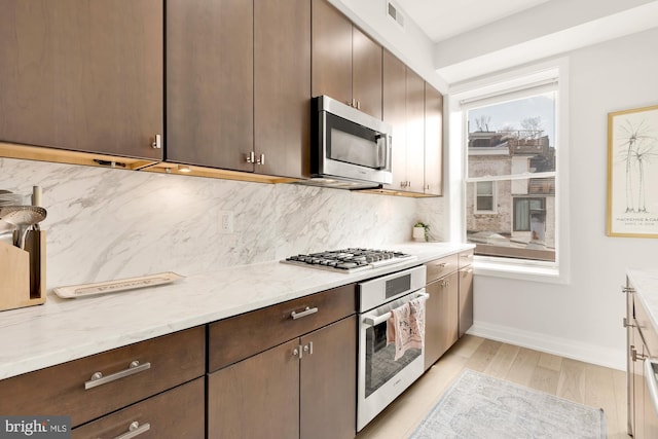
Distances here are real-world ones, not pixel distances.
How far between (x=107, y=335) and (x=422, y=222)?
320cm

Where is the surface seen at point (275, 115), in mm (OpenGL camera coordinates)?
(-266, 511, -1589)

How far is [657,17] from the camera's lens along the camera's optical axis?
2.29 m

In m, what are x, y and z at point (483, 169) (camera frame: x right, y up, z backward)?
(1.63, 0.53, -3.39)

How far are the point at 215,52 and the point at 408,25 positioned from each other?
6.44 ft

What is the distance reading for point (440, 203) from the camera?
342 cm

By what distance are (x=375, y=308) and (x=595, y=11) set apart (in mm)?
2623

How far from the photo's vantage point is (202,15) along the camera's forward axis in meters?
1.29

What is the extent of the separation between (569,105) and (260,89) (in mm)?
2669

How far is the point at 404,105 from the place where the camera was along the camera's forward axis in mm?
2660

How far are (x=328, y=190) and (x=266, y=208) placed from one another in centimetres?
61

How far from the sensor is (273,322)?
3.94ft

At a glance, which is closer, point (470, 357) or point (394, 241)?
point (470, 357)

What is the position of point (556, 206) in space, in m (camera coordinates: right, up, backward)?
(2.04, 0.12, -2.89)

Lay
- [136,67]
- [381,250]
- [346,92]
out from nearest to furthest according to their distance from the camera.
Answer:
[136,67]
[346,92]
[381,250]

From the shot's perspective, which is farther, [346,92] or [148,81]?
[346,92]

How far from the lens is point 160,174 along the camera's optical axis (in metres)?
1.52

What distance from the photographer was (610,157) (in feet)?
8.30

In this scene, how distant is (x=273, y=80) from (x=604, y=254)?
284 cm

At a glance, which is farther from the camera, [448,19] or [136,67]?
[448,19]

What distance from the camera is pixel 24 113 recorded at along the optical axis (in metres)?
0.89

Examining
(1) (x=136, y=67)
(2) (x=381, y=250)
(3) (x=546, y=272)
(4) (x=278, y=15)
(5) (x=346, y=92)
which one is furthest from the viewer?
(3) (x=546, y=272)

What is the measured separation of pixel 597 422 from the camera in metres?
1.87
